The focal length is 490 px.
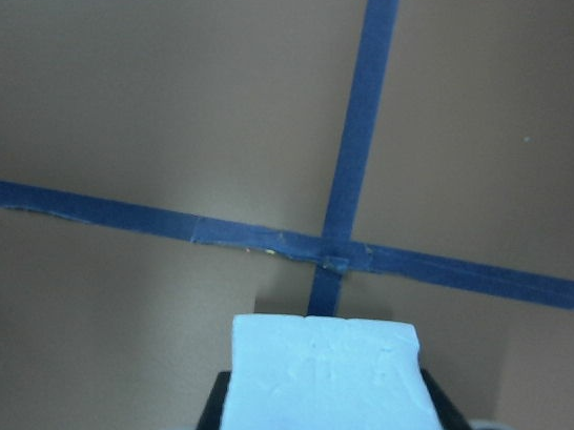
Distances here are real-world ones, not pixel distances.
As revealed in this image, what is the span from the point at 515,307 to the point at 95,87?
0.546ft

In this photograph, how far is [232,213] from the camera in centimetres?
17.5

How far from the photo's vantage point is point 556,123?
0.16 metres

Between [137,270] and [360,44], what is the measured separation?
11.3 cm

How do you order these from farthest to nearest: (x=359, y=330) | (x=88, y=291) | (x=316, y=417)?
(x=88, y=291), (x=359, y=330), (x=316, y=417)

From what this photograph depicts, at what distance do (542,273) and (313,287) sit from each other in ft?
0.26

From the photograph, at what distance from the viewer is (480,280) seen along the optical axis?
0.549ft

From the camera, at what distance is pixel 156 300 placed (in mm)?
181

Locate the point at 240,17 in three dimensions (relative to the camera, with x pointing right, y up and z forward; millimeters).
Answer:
(-16, 68, 168)

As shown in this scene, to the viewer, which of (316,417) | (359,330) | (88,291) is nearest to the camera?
(316,417)

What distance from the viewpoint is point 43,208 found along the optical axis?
182 mm

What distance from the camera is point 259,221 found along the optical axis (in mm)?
174

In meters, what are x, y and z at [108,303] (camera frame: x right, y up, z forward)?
(-0.067, -0.033, 0.183)

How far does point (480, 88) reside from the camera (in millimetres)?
162

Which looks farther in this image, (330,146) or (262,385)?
(330,146)

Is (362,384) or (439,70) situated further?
(439,70)

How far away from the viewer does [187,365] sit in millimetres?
182

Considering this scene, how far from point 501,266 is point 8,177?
0.18 meters

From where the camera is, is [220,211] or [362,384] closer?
[362,384]

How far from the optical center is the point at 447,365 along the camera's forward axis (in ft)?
0.56

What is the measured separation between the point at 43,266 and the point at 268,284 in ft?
0.28

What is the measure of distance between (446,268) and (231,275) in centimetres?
7.5

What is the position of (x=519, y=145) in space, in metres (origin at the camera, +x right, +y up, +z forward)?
(0.077, 0.023, 0.162)
